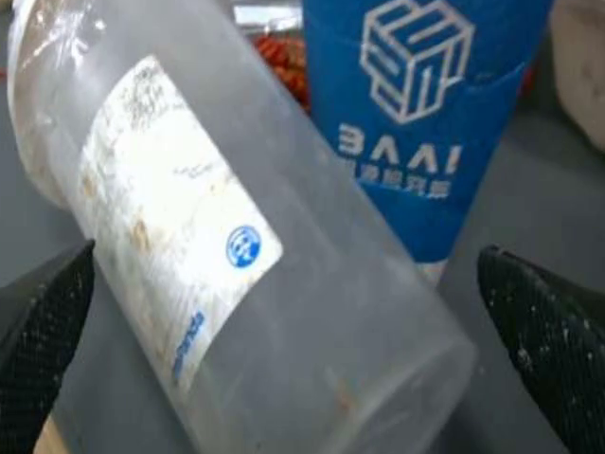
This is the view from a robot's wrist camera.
Range to the blue paper cup at (x=419, y=81)? Round it. -> Approximately 0.13 meters.
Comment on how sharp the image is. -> Somewhat soft and blurry.
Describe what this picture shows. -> A translucent plastic cup with a stained white label lies tilted between two black textured gripper fingers, with a blue item marked BAAI behind it on a grey surface.
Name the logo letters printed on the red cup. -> The cup is blue; it reads BAAI.
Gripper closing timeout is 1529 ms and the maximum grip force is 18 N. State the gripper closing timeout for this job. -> 1529 ms
